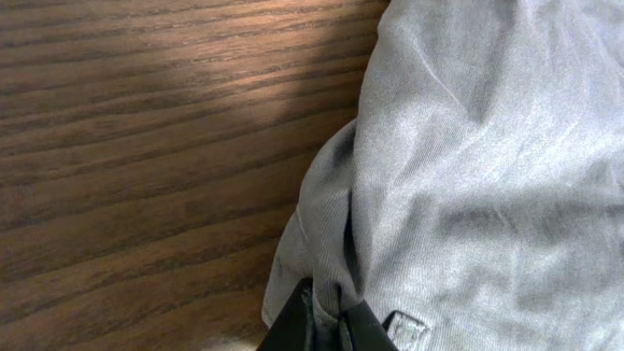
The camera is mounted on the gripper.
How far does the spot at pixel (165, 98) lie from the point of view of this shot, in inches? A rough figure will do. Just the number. 4
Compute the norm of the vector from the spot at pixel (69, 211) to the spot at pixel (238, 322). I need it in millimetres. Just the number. 57
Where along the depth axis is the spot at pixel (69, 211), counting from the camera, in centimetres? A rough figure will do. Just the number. 10
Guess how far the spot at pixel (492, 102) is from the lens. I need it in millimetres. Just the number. 138
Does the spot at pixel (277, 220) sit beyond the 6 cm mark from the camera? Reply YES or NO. YES
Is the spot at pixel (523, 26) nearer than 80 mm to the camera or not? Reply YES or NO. NO
